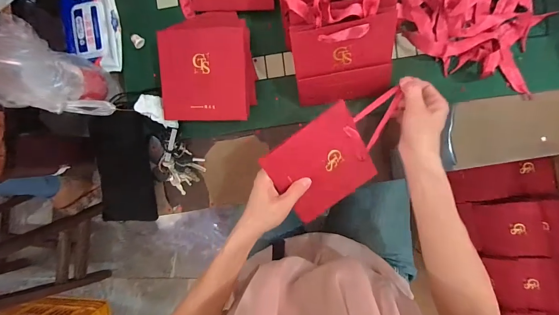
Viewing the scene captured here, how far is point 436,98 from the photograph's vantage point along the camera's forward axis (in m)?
0.39

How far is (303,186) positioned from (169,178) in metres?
0.25

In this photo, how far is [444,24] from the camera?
43.1 centimetres

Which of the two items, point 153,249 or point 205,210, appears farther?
point 153,249

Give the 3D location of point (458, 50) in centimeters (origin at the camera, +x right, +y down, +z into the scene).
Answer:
(27.5, -16.4, 42.9)

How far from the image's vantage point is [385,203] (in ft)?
1.82

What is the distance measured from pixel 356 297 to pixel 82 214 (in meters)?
0.95

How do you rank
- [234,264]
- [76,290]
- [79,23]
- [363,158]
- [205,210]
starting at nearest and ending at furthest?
[234,264] → [363,158] → [79,23] → [205,210] → [76,290]

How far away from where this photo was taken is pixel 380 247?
0.55 meters

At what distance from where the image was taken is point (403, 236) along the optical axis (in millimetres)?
533

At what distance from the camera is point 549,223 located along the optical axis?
2.222ft

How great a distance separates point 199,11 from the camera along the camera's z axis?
488mm

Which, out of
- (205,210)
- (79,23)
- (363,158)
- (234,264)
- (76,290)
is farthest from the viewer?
(76,290)

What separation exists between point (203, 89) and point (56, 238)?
0.80 meters

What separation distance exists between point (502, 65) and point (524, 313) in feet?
2.08

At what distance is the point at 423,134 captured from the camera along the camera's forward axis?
14.48 inches

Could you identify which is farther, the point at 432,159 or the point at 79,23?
the point at 79,23

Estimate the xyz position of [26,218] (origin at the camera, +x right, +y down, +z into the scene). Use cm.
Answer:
(-101.0, 24.2, 111.5)

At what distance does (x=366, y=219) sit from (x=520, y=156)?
0.891 ft

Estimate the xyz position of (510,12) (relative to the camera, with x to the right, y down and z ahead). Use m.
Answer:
(0.348, -0.219, 0.420)

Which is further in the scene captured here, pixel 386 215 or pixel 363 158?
pixel 386 215

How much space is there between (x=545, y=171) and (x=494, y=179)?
11.7 cm

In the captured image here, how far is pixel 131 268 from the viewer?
3.402ft
